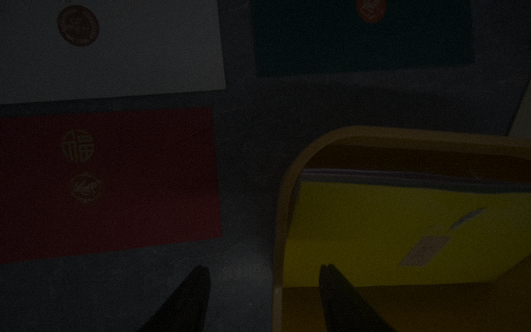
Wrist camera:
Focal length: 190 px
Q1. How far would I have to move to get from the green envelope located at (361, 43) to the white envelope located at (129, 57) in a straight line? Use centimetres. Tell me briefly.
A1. ~20.5 centimetres

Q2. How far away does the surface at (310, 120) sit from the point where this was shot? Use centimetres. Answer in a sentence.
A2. It's roughly 17.3 centimetres from the lens.

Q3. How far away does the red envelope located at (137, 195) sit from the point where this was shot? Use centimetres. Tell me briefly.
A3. Roughly 16.0 centimetres from the viewpoint.

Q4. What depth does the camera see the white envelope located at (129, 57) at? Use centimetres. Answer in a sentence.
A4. It's 15.4 centimetres away.

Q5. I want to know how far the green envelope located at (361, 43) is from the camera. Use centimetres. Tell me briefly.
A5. Looks like 17.3 centimetres.

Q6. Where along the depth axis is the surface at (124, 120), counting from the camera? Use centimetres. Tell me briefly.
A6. Depth: 15.6 centimetres.

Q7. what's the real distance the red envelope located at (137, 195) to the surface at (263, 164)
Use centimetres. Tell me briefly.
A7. Best guess: 11.2 centimetres.

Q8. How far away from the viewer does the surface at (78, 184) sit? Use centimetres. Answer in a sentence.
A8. I'd estimate 15.5 centimetres.

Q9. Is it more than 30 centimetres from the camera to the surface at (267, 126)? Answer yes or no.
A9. No.

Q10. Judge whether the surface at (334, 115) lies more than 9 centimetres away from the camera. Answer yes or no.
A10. Yes.

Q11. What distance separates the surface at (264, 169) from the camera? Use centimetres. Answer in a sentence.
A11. The surface at (264, 169) sits about 17.1 centimetres away.

